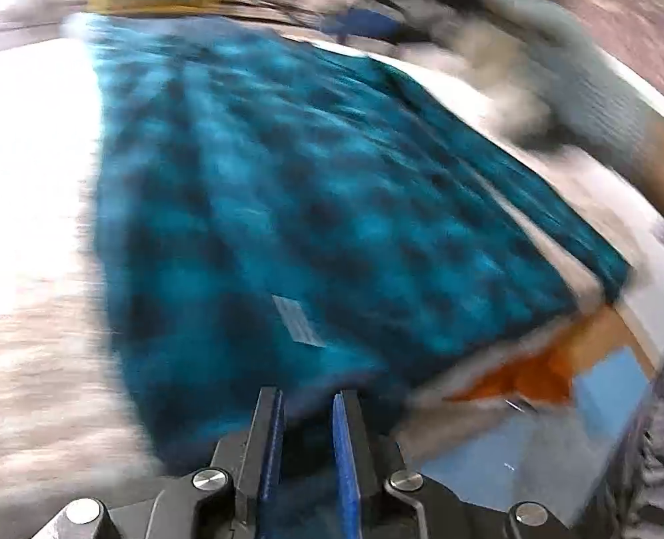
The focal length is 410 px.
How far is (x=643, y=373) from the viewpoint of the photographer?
34.53 inches

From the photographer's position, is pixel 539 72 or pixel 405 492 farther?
pixel 539 72

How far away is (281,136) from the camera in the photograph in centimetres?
36.8

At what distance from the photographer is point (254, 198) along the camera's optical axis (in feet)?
0.968

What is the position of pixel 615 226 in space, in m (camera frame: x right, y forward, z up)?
(0.542, 0.641, 0.092)

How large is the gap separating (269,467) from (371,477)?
0.076ft

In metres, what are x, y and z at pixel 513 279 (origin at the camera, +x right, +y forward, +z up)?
(0.158, 0.331, -0.006)

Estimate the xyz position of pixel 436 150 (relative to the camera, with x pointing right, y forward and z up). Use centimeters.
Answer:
(12.2, 45.3, 14.0)

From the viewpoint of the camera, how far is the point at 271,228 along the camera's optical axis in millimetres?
281

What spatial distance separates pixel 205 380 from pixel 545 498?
664 millimetres

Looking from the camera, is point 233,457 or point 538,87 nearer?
point 233,457

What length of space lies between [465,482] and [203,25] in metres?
0.819

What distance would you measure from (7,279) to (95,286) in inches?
2.83

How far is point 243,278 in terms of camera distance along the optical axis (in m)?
0.245

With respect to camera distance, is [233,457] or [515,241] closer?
[233,457]

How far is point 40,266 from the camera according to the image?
0.227 metres

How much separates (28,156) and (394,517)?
1.287 ft

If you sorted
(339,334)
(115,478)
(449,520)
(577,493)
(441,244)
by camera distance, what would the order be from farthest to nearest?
1. (577,493)
2. (441,244)
3. (339,334)
4. (115,478)
5. (449,520)

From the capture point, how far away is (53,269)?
22.8 cm

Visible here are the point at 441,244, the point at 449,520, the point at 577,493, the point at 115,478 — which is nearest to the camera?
the point at 449,520

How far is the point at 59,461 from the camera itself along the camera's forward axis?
159mm

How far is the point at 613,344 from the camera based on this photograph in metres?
0.876

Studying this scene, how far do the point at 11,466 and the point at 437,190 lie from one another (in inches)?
16.07
